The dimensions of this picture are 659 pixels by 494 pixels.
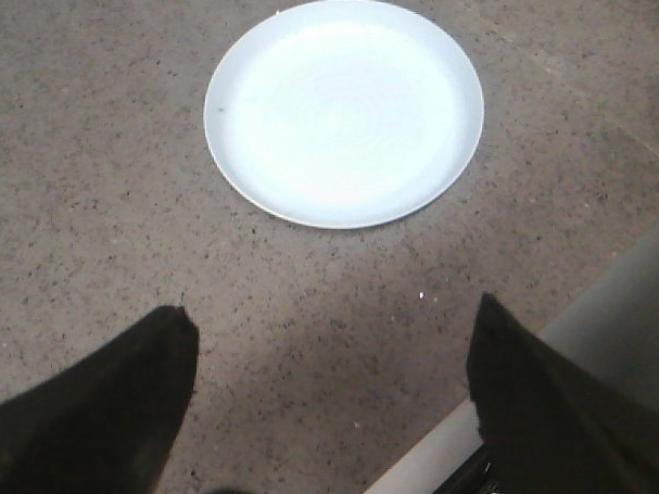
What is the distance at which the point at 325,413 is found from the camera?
0.971 ft

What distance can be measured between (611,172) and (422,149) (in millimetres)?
121

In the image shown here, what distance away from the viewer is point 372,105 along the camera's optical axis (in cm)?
36.5

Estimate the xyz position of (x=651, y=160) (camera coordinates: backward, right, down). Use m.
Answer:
(-0.342, 0.208, -0.056)

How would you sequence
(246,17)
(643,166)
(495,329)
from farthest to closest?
(246,17) > (643,166) > (495,329)

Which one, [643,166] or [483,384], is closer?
[483,384]

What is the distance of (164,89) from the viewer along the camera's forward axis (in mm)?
383

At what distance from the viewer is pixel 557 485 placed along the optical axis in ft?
0.267

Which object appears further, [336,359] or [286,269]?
[286,269]

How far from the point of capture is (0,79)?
39.4cm

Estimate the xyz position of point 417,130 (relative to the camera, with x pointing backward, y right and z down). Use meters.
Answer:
(-0.355, 0.059, -0.078)

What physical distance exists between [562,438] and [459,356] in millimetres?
229

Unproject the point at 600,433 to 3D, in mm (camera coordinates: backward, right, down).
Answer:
(-73, 36, 25)

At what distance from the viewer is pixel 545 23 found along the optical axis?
38.8 centimetres

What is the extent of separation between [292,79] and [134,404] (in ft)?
1.053

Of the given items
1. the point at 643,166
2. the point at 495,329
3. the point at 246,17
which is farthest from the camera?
the point at 246,17

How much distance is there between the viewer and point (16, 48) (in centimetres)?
40.5

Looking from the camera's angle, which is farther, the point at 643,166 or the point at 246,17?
the point at 246,17

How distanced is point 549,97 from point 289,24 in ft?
0.626

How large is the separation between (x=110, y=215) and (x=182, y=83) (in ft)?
0.365

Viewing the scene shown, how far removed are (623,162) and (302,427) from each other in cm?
26.0

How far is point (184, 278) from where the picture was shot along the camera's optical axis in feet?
1.078

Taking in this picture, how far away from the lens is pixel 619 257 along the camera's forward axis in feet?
1.052
